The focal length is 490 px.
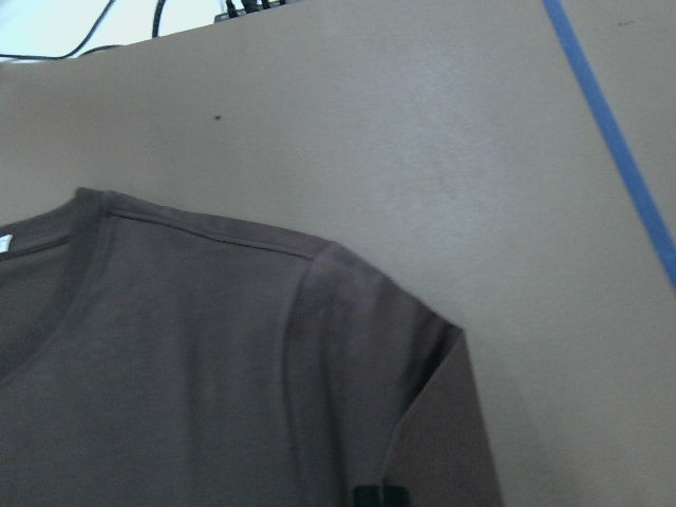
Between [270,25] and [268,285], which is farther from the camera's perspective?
[270,25]

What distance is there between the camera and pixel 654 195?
24.8cm

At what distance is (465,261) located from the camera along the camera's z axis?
249mm

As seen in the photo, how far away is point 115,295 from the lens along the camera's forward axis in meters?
0.27

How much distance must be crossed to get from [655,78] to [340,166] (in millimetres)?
183

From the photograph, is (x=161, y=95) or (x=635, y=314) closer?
(x=635, y=314)

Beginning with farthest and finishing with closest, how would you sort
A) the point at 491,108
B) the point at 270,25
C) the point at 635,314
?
the point at 270,25, the point at 491,108, the point at 635,314

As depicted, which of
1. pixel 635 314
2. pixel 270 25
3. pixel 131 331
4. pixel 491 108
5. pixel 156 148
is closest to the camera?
pixel 635 314

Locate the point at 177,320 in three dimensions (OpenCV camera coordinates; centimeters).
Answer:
(-8.5, 3.6, 25.7)

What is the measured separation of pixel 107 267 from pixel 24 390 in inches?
2.93

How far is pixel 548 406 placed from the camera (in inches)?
8.59

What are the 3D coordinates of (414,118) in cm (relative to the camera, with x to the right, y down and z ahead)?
(4.4, -7.8, 28.4)

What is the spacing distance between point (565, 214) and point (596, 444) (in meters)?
0.11

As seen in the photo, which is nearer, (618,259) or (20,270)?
(618,259)

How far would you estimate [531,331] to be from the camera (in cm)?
23.1

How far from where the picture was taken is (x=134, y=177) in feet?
0.97

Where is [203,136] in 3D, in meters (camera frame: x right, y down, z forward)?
(-0.083, -0.071, 0.299)

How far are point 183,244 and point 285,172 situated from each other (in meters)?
0.07

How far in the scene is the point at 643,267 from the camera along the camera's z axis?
0.771 feet

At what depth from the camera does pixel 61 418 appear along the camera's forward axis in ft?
0.81

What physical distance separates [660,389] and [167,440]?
8.95 inches

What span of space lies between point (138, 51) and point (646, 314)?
0.34 metres

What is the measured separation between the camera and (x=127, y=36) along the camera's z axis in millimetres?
494
